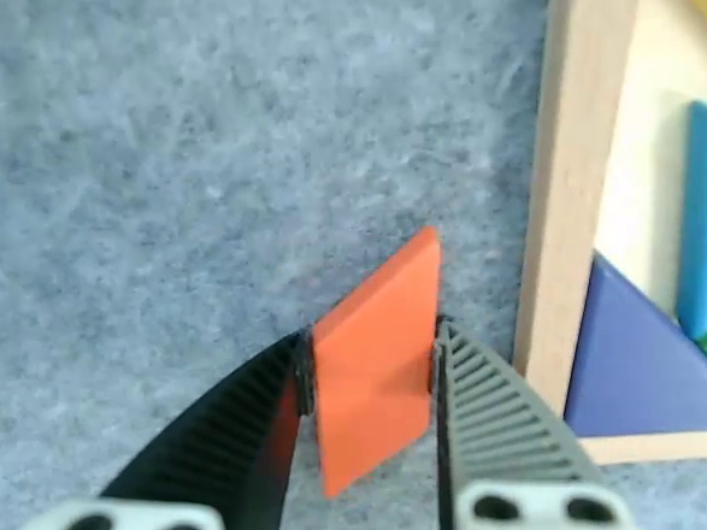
How far is pixel (593, 293) from where the picture was taken?
[A] 10.7 centimeters [B] 5.3 centimeters
[A]

Pixel (478, 134) — depth?
[A] 3.5 centimeters [B] 9.9 centimeters [C] 16.6 centimeters [D] 5.9 centimeters
[B]

Pixel (581, 35) or pixel (594, 359), which one's closer?
[A] pixel (594, 359) [B] pixel (581, 35)
[B]

Do you think pixel (637, 411) or pixel (591, 177) is closer to the camera?
[A] pixel (637, 411) [B] pixel (591, 177)
[B]

Judging from the image, how far is pixel (593, 293) from pixel (594, 359)?
1.6 centimeters

If I'm looking through this camera, how far away is pixel (182, 210)?
[A] 18.8 centimeters [B] 10.5 centimeters [C] 5.9 centimeters [D] 3.3 centimeters
[B]

